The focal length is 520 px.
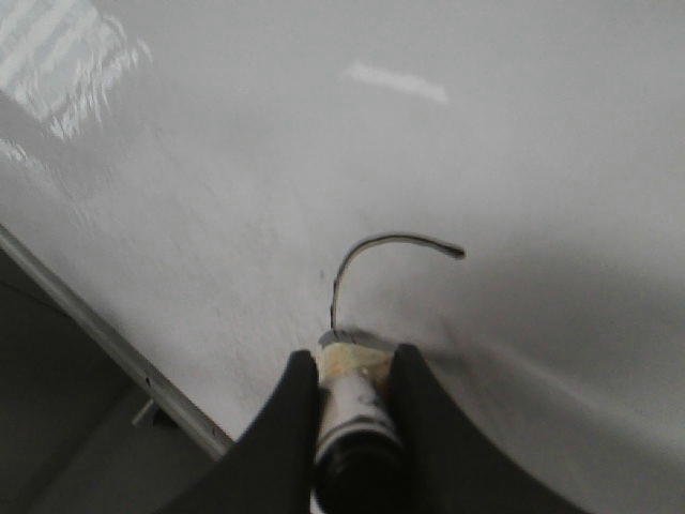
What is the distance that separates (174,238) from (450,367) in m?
0.152

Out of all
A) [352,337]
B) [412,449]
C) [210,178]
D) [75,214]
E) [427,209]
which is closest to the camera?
[412,449]

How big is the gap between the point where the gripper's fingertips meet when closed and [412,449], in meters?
0.033

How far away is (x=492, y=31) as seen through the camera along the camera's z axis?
0.148 metres

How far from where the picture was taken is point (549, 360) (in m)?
0.158

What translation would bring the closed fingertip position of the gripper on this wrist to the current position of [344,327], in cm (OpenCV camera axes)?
(-0.2, 0.0, 8.8)

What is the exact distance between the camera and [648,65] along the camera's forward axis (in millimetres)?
125

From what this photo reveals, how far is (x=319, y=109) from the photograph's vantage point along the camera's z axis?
18.3 cm

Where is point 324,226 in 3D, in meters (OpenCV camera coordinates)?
(-0.008, -0.007, 0.196)

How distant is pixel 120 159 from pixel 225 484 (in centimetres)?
24.5

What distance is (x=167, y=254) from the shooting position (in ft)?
0.881

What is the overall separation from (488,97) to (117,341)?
0.279m

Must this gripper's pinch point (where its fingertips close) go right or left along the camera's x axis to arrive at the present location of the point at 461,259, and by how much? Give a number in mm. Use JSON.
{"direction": "right", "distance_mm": 36}

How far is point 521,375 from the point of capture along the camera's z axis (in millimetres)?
164

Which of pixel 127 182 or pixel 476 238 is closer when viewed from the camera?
pixel 476 238

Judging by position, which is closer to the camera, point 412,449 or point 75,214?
point 412,449

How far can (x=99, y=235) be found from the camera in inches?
12.31

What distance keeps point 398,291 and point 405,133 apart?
5.5cm

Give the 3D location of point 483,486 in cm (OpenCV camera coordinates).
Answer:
(1.7, 3.0, 6.5)

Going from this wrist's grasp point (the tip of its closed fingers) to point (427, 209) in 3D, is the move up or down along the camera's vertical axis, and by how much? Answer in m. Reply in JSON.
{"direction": "up", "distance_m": 0.044}

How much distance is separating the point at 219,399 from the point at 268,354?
53 millimetres

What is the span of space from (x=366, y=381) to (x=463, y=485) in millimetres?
49

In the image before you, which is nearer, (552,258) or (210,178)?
(552,258)

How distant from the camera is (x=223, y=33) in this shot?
8.27 inches

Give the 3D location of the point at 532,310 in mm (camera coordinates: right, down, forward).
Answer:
(55, 19, 157)

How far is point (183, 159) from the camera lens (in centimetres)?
24.1

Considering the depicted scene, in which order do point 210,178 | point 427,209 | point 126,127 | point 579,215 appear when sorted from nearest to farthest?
point 579,215 < point 427,209 < point 210,178 < point 126,127
